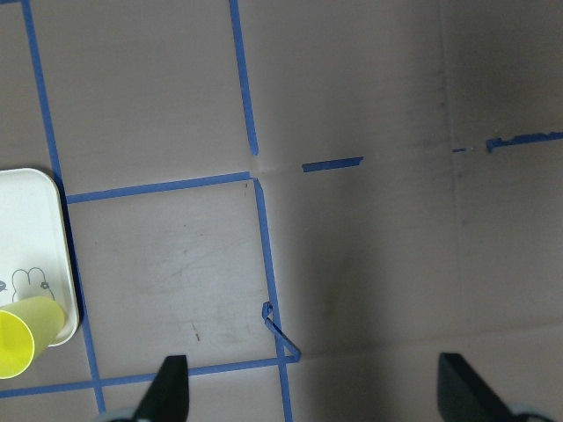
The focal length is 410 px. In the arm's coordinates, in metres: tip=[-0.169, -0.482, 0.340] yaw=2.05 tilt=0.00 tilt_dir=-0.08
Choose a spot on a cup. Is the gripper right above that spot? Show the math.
Cup: at (32, 321)
Spot straight below the gripper: (294, 228)
Error right in the picture ≈ -0.288 m
Error up in the picture ≈ -0.087 m
Picture right, in the arm's axes = (cos(yaw), sin(yaw)) = (cos(2.05), sin(2.05)) = (-0.461, 0.887)
Picture up, in the arm's axes = (-sin(yaw), cos(yaw)) = (-0.887, -0.461)
Move = error right × picture right + error up × picture up = -0.288 × (-0.461, 0.887) + (-0.087) × (-0.887, -0.461) = (0.210, -0.215) m
New position = tip + move = (-0.169, -0.482) + (0.210, -0.215) = (0.041, -0.697) m
Distance to move = √(0.210² + (-0.215)²) = 0.301 m
Lined up (within 0.02 m)? 0.301 ≥ 0.02, so no
